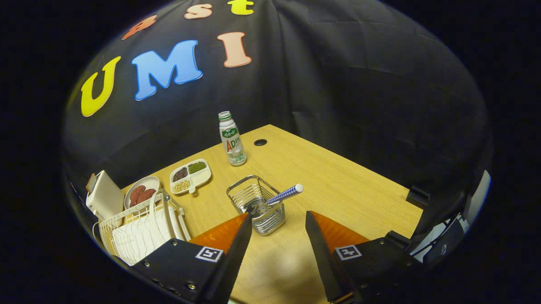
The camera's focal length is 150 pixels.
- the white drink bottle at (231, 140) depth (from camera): 41 cm.
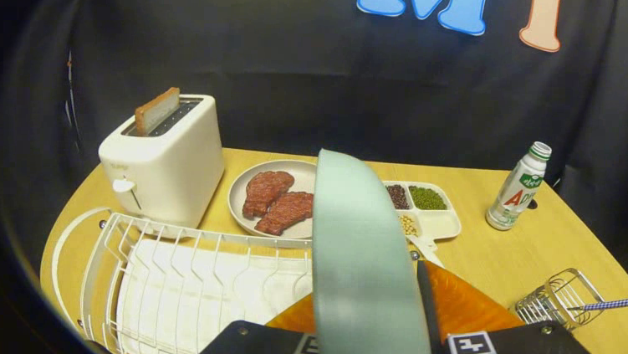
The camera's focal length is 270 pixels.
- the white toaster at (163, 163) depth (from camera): 29 cm.
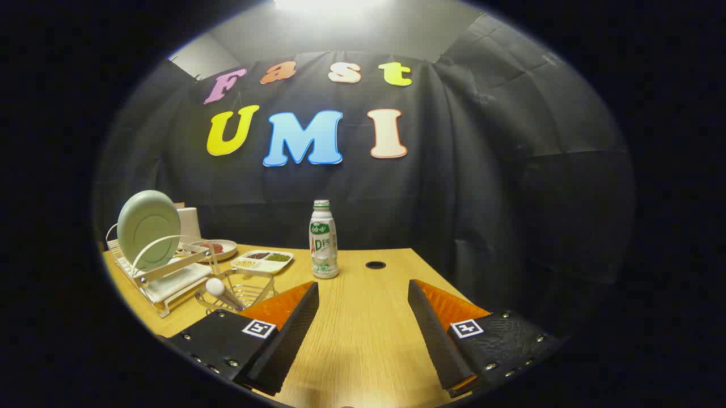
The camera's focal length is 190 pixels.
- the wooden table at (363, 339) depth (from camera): 16 cm.
